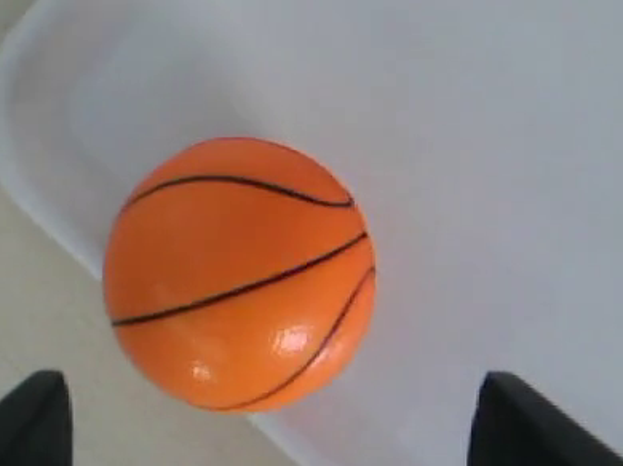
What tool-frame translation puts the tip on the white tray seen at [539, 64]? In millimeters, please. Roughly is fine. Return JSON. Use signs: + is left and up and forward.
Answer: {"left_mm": -65, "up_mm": 40, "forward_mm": 91}
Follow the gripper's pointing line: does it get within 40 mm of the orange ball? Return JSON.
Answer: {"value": true}
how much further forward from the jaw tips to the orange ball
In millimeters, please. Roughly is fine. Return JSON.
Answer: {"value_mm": 30}
